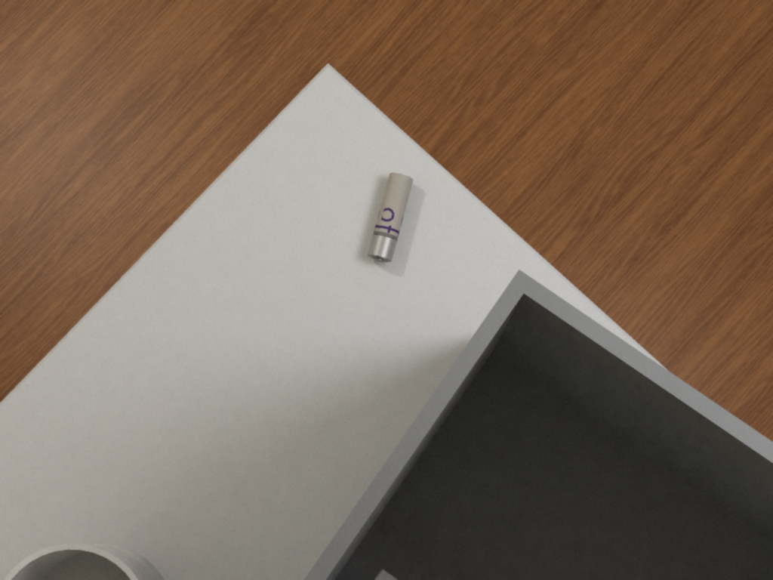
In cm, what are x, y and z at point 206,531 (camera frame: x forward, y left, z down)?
(93.3, 10.2, 13.6)

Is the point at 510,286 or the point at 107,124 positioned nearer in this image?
the point at 510,286

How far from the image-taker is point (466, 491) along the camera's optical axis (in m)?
0.934

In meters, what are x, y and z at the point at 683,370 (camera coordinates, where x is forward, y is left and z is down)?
(1.580, -0.284, 0.077)

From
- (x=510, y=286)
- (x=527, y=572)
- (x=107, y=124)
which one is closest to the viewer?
(x=510, y=286)

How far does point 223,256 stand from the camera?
0.957 m

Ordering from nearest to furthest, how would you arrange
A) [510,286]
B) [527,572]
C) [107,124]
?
[510,286], [527,572], [107,124]

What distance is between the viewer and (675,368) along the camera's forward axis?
158.0cm

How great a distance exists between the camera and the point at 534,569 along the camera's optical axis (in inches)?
36.50

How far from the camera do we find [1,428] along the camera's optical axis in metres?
0.942

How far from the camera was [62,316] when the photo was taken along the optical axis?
1.589 metres

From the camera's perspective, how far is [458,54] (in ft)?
5.341

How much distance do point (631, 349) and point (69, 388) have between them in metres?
0.363

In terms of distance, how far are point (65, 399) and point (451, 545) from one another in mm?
235

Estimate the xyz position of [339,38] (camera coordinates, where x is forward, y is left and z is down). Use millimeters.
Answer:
(1631, 47, -248)

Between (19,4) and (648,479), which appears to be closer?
(648,479)

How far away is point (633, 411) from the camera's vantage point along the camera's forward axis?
828 mm

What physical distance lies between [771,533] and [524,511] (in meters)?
0.136

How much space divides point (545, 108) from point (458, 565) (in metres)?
0.776

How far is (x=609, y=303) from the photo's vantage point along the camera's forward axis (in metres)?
1.590

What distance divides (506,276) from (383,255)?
0.241 feet

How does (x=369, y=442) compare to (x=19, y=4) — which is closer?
(x=369, y=442)

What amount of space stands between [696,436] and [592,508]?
16.5 cm
